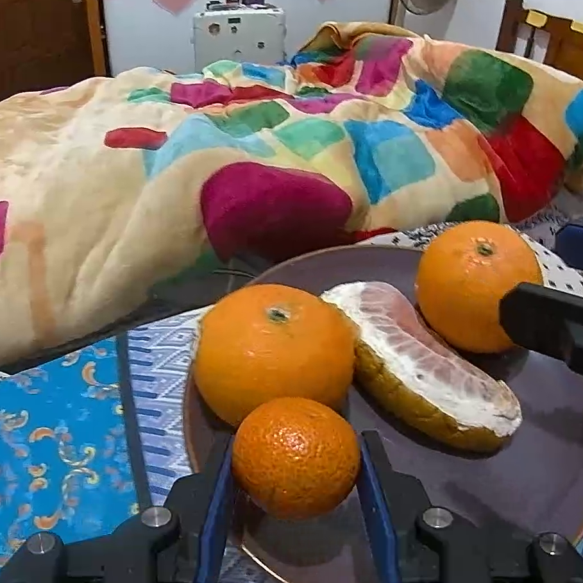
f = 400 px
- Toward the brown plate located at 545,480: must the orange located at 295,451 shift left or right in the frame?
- right
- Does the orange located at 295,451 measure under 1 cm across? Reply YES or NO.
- NO
